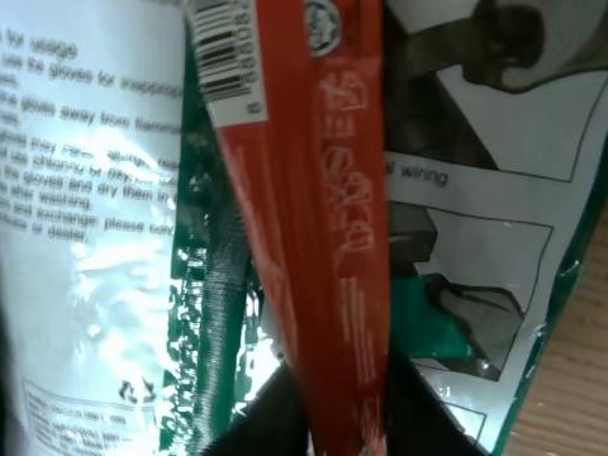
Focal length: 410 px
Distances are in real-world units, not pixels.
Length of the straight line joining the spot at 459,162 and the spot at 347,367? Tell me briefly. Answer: approx 4.3 centimeters
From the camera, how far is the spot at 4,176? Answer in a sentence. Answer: It's 8.8 centimeters away.
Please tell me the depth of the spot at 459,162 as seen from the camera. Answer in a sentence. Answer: I'd estimate 7.2 centimeters.
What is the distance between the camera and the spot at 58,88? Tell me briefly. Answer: 7.8 centimeters or so.
